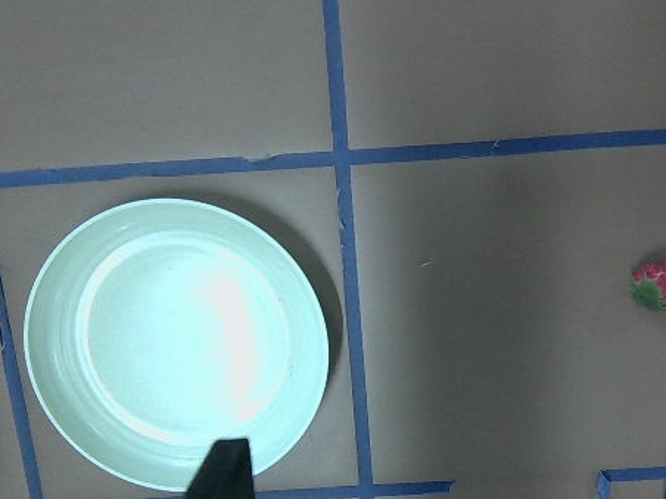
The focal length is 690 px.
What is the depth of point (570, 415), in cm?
48.6
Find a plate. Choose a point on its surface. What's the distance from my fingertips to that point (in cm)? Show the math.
Where the fingertips would meet: pixel (457, 455), depth ≈ 15.9 cm
Plate: pixel (176, 331), depth ≈ 46.7 cm
Forward = object depth - fingertip depth = 46.7 - 15.9 = 30.8 cm
Right of the fingertips ≈ -16.9 cm
Down from the fingertips ≈ -0.9 cm
Distance = sqrt(forward^2 + right^2 + down^2) = sqrt(30.8^2 + (-16.9)^2 + (-0.9)^2) = 35.1 cm
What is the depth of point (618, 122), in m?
0.442
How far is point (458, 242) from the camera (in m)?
0.458
